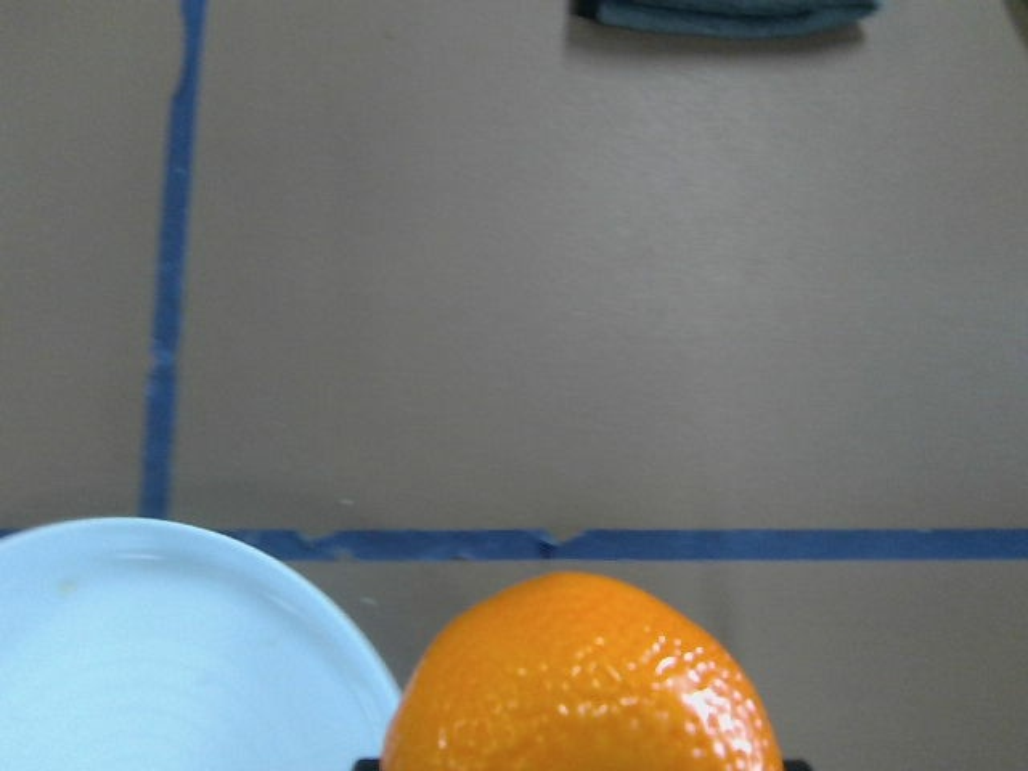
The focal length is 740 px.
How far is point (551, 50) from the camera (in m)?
0.286
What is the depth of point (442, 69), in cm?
28.4
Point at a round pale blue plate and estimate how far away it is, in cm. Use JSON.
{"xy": [166, 649], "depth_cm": 23.9}
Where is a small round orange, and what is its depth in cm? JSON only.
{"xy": [498, 686], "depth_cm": 14.6}
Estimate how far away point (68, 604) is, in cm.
24.1
